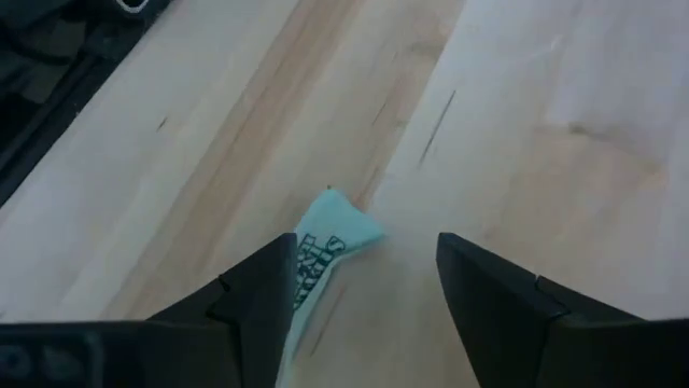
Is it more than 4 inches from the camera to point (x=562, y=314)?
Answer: Nope.
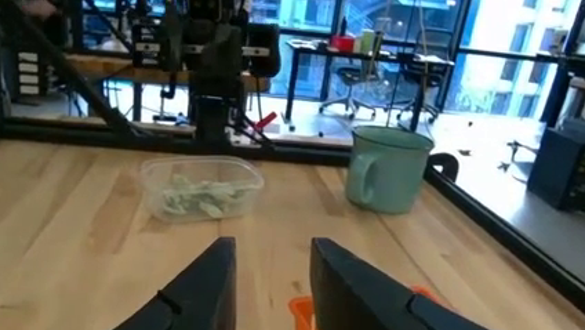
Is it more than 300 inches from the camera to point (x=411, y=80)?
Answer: Nope.
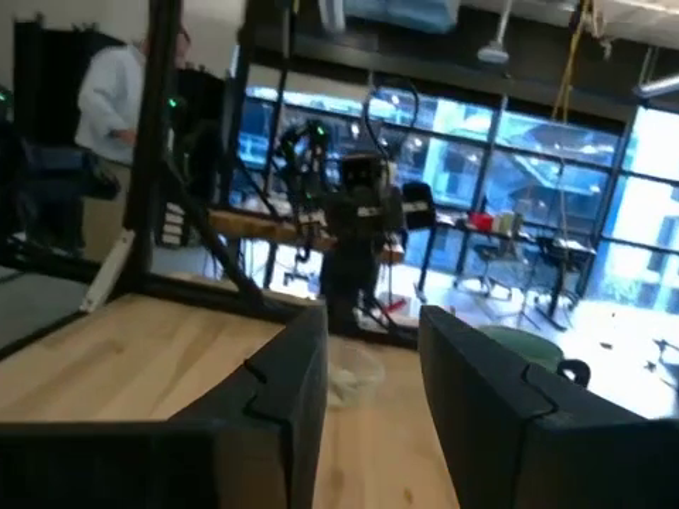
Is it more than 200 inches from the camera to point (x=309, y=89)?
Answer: Nope.
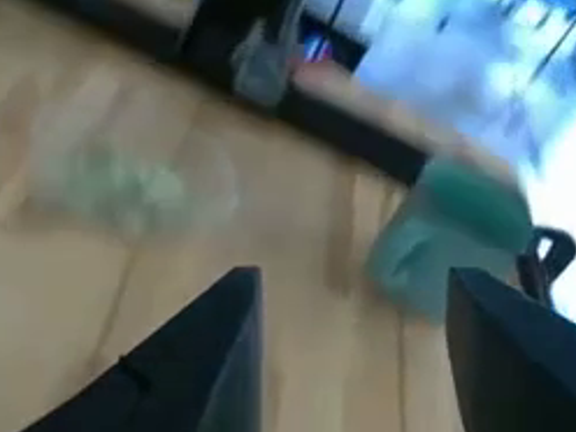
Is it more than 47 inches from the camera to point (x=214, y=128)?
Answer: Nope.
